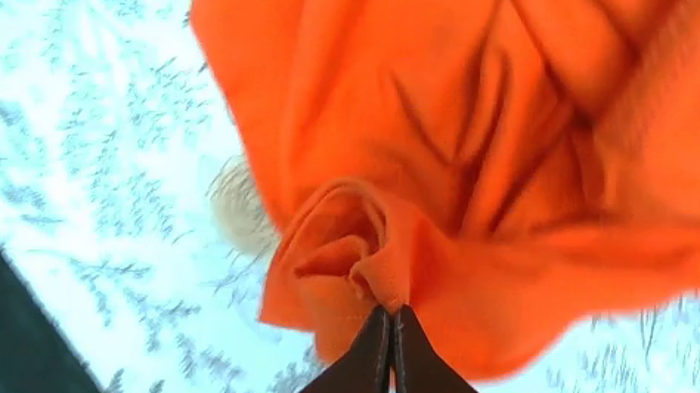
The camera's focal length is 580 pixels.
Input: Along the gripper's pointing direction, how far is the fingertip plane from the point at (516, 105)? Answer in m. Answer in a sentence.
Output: Only counting the approach direction, the point at (516, 105) is forward of the fingertip plane by 0.059 meters.
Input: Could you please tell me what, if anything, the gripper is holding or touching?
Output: Its tips appear to be touching or pinching a fold of orange fabric.
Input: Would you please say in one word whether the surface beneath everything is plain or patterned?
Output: Patterned
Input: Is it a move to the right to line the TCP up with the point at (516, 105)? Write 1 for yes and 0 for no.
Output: 1
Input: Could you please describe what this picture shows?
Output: A dark gripper reaches in from the bottom edge towards a crumpled piece of bright orange fabric lying on a pale, patterned surface.
